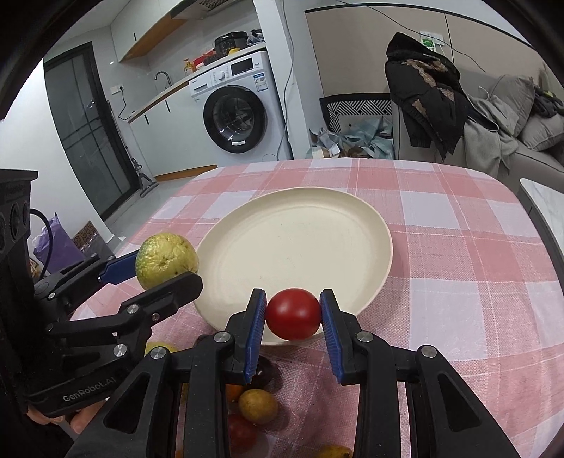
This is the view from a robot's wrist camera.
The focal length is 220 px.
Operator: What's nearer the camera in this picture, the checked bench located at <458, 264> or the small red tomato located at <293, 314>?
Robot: The small red tomato
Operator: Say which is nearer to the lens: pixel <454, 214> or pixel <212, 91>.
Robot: Pixel <454, 214>
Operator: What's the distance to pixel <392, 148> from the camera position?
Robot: 129.7 centimetres
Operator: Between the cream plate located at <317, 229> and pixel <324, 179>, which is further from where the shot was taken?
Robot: Pixel <324, 179>
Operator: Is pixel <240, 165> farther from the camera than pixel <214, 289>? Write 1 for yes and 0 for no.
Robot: 1
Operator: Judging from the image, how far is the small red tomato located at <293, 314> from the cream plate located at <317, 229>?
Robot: 14.9 centimetres
